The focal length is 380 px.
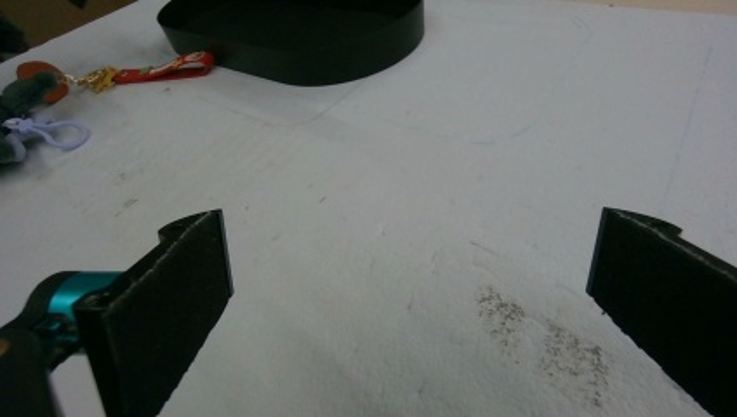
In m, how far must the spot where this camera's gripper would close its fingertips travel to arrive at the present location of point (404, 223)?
0.08

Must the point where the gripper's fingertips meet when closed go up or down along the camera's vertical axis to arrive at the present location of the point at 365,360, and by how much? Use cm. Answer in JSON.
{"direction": "down", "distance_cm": 5.3}

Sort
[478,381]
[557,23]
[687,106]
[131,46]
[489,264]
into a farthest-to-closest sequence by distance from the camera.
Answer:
[131,46] > [557,23] > [687,106] > [489,264] > [478,381]

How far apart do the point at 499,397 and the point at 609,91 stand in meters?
0.20

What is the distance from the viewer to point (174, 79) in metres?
0.35

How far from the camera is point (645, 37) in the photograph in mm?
266

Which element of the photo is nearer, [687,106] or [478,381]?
[478,381]

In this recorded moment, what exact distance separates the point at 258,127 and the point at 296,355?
6.79 inches

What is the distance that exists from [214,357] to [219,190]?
10.7cm

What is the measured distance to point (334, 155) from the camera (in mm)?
234

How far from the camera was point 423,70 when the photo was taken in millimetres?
285

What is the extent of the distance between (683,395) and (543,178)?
105 millimetres

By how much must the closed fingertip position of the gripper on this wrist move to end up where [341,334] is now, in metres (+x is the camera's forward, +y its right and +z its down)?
(0.043, -0.020, 0.045)

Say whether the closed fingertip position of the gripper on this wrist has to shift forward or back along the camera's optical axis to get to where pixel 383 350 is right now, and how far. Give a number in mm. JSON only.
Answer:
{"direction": "forward", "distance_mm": 35}

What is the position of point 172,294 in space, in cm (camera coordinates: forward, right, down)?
(7.0, -3.6, 1.6)

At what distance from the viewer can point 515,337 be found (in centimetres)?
14.2

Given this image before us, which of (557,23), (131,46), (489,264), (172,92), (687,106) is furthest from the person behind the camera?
(131,46)

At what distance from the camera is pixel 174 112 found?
0.31 meters

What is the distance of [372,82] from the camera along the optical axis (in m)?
0.28

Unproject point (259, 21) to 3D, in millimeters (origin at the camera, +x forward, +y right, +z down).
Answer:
(407, -117, -202)

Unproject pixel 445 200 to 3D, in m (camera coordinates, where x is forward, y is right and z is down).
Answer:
(0.194, 0.040, -0.004)

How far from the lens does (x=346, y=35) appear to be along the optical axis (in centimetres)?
34.6

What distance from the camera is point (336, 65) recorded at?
27.9 cm

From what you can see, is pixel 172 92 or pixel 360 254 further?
pixel 172 92

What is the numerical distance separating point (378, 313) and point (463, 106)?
0.15 metres

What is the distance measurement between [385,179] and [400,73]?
11.5cm
